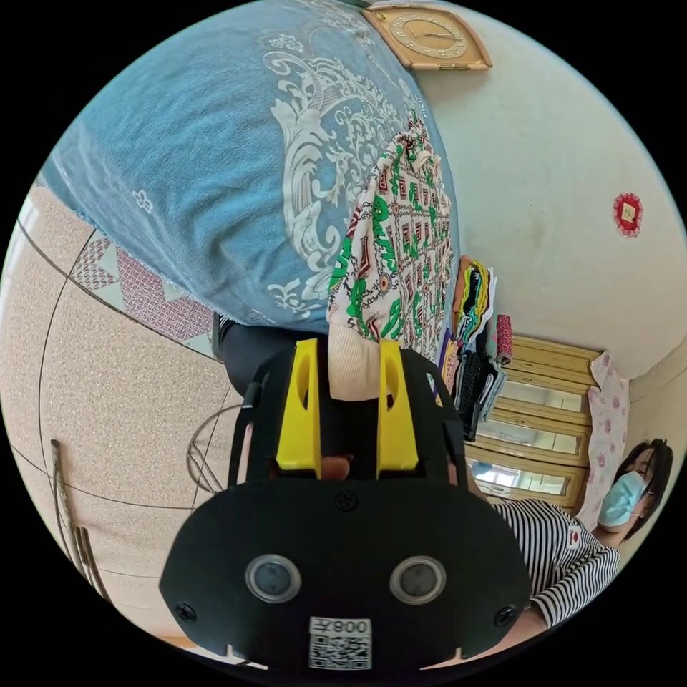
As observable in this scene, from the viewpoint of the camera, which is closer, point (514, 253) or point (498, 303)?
point (514, 253)

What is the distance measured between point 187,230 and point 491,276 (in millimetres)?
1567

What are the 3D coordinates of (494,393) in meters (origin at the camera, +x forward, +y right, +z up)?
(1.247, 1.128, -0.338)

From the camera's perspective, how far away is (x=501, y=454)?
157.6 centimetres

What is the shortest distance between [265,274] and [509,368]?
2480 mm

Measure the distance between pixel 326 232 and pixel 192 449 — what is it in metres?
0.956

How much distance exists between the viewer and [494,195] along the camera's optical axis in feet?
2.580

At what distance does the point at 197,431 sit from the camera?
2.198 feet

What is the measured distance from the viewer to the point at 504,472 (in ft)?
5.033

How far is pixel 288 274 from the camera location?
18.9 centimetres

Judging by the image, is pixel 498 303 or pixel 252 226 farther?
pixel 498 303

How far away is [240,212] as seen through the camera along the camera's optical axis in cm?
12.3

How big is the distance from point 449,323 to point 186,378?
1327mm

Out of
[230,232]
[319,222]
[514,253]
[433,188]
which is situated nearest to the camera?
[230,232]

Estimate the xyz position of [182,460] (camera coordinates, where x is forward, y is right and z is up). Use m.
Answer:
(0.608, -0.695, -0.476)

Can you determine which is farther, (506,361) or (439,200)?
(506,361)

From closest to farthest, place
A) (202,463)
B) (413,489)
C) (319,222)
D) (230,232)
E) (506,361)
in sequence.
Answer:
(413,489) < (230,232) < (319,222) < (202,463) < (506,361)

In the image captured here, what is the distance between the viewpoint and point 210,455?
722 mm

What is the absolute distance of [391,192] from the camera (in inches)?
11.19

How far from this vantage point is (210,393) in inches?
27.45

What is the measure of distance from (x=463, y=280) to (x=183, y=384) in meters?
1.636

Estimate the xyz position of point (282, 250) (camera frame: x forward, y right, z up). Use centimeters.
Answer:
(16.4, -5.7, 8.9)

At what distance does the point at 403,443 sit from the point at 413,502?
2.4 cm
